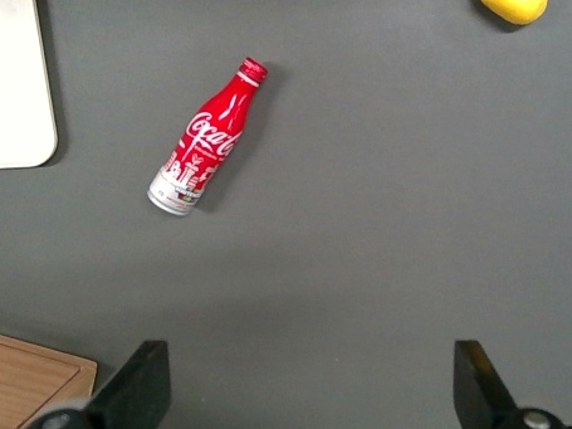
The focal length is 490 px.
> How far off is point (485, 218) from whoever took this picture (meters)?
about 0.552m
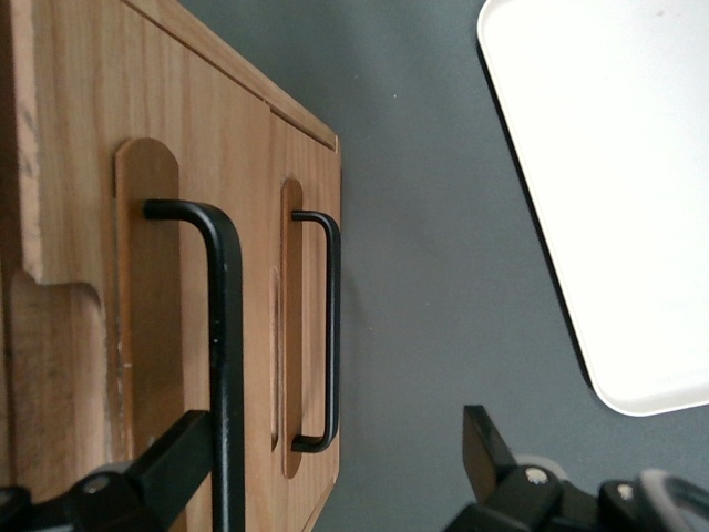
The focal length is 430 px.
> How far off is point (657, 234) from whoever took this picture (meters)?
about 0.351m
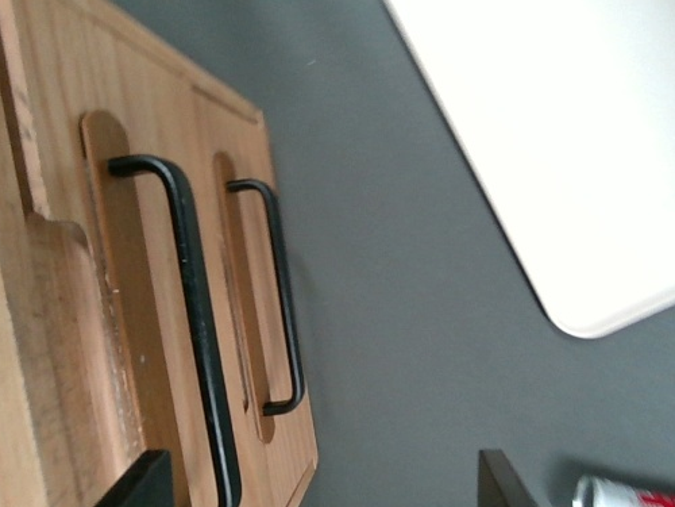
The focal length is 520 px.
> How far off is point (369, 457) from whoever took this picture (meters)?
about 0.495m
